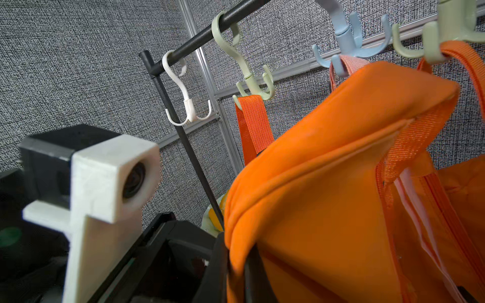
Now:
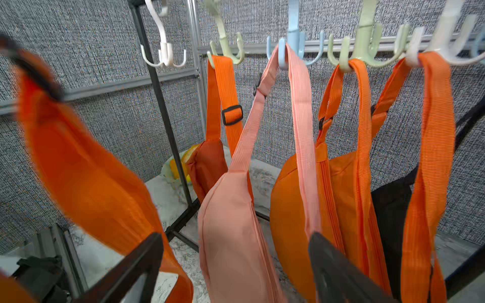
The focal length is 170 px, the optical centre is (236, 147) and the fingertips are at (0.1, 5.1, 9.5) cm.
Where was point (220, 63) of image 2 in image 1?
[248, 103]
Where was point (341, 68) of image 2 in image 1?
[429, 60]
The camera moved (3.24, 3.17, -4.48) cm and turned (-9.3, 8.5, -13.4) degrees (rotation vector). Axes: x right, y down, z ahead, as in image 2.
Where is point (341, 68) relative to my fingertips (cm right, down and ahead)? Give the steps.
In image 1: (429, 60)
Lens distortion: small
Corrected for the turn = (429, 60) rotated by (9.3, -8.5, 13.4) degrees = (406, 81)
Shift in x = 406 − 341 = 65 px
Pixels from centre = 406 − 236 = 170 px
Depth = (focal length × move right − pixels from centre × move ahead) / shift = (170 × 3.24 − 170 × (-4.48)) / 65 = (550.8 − (-761.6)) / 65 = 1312.4 / 65 = 20.2 cm
Right of the camera ≈ 12.5 cm
Down from the camera ≈ -8.9 cm
From the fingertips = (right, down, depth) − fingertips = (12.5, -8.9, 20.2) − (0.1, 5.1, 9.5) = (12.4, -14.0, 10.7) cm
If I closed now, would that point be between the fingertips? no
